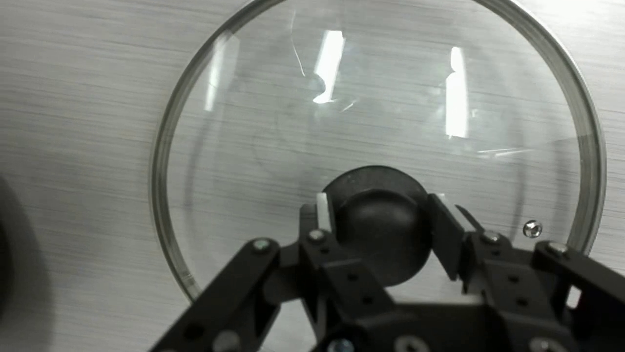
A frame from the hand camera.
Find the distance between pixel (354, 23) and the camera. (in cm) 21.2 centimeters
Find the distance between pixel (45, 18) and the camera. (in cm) 22.3 centimeters
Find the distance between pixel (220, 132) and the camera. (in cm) 23.4 centimeters
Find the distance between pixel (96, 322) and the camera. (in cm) 28.9 centimeters
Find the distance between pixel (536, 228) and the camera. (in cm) 24.4 centimeters
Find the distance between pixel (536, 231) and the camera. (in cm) 24.4 centimeters
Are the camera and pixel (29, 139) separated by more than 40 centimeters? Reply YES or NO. NO
